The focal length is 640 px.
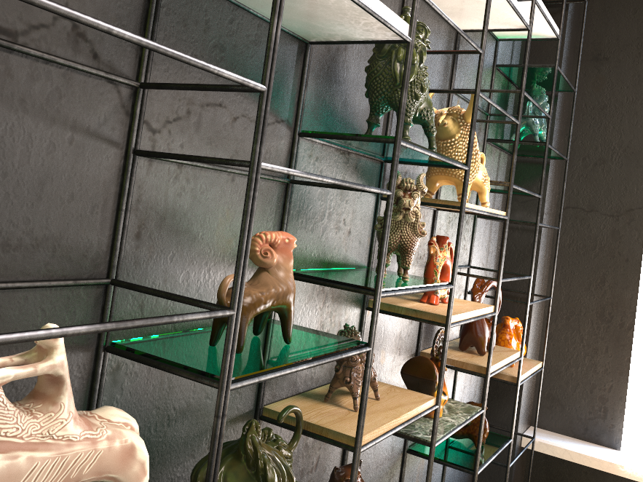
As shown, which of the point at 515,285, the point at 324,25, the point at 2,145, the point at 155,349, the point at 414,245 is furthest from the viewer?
the point at 515,285

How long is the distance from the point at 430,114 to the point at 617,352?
86.4 inches

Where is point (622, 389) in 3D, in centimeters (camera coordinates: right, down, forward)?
(150, 74, 327)

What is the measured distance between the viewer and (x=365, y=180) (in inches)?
73.6

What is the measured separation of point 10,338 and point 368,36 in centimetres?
100

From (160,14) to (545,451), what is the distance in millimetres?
2944

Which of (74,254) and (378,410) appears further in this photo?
(378,410)

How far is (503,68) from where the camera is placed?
9.28ft

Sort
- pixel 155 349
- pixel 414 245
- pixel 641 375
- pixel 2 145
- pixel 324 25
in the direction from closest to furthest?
pixel 2 145, pixel 155 349, pixel 324 25, pixel 414 245, pixel 641 375

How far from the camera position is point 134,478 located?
2.98 feet

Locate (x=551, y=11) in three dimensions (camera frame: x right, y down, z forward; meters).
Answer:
(1.17, -1.16, 3.17)

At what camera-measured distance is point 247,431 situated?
1165 mm

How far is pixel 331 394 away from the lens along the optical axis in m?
1.66

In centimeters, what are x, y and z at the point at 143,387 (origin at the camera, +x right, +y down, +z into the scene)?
(-33, 27, 122)

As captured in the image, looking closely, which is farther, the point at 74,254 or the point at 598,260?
the point at 598,260

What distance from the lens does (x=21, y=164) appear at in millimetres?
929

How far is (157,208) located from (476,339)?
1.62 metres

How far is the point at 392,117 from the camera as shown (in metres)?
1.95

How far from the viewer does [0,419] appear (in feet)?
2.52

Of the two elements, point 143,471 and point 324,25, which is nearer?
point 143,471

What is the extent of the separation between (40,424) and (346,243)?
1.12 meters

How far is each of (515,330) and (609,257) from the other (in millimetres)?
760

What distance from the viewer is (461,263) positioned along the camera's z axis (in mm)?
2738
